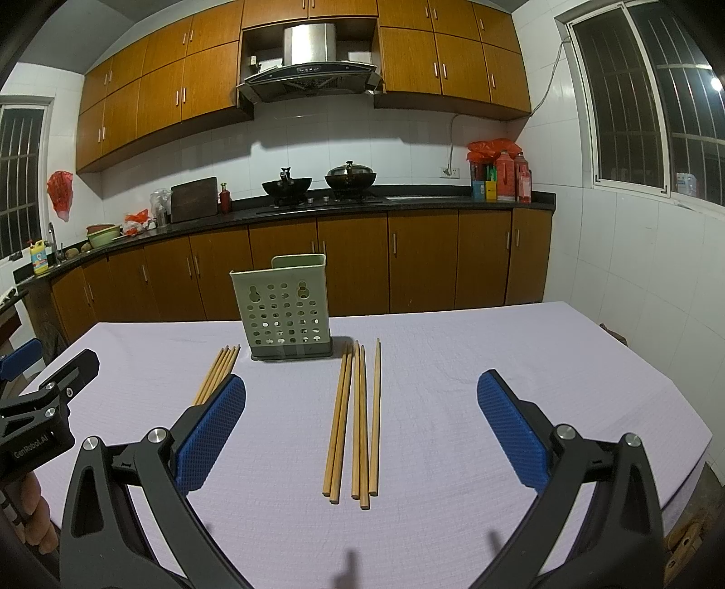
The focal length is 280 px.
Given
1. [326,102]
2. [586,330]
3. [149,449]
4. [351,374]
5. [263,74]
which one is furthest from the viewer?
[326,102]

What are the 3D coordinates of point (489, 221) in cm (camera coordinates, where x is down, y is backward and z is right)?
(-44.3, -152.3, 76.5)

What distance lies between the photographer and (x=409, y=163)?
189.9 centimetres

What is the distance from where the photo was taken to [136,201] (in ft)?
5.668

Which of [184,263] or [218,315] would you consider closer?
[184,263]

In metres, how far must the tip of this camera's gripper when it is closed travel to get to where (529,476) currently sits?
0.087

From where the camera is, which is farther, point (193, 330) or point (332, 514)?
point (193, 330)

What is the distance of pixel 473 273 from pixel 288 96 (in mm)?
1759

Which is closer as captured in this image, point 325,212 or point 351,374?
point 351,374

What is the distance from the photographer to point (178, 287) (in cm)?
147.8

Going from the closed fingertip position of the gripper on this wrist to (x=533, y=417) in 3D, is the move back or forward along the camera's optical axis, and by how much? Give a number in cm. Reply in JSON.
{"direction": "back", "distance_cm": 5.7}

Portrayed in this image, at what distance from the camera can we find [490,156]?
168.7cm

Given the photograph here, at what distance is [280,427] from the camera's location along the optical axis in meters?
0.283

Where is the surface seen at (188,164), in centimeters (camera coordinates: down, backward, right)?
(-102.5, -171.0, -136.6)

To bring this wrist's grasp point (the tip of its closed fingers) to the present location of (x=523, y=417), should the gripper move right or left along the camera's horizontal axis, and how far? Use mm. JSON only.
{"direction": "right", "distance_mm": 52}

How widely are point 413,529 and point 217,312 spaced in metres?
1.684

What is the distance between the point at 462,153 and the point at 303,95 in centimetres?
127.7

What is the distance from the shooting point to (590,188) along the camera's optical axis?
1.149m

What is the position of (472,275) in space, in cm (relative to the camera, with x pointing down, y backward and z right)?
(-12.1, -164.0, 68.1)

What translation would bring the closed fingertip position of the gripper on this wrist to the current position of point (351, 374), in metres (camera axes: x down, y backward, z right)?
(0.074, -0.250, -0.016)

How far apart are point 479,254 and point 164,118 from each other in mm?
2283

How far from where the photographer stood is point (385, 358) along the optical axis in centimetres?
40.9

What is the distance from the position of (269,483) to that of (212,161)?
7.229 feet

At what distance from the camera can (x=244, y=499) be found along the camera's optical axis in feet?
0.625

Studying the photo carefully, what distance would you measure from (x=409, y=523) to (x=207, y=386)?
317 millimetres

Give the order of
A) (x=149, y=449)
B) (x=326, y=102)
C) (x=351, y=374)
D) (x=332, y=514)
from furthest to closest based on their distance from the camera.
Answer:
(x=326, y=102)
(x=351, y=374)
(x=332, y=514)
(x=149, y=449)

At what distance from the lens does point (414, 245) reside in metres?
1.539
